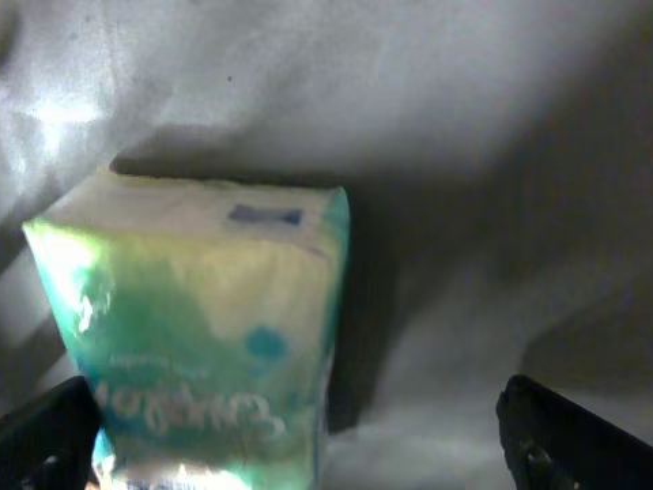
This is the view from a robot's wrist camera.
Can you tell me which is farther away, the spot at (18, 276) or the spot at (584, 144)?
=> Of the spot at (18, 276) and the spot at (584, 144), the one sitting further away is the spot at (18, 276).
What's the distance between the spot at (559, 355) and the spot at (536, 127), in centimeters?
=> The 3D distance between the spot at (559, 355) and the spot at (536, 127) comes to 5.1 centimetres.
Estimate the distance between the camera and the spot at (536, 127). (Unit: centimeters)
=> The distance between the lens and the spot at (536, 127) is 7.8 centimetres.
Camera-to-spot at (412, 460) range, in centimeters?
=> In this image, the depth of the spot at (412, 460) is roughly 11.8 centimetres.
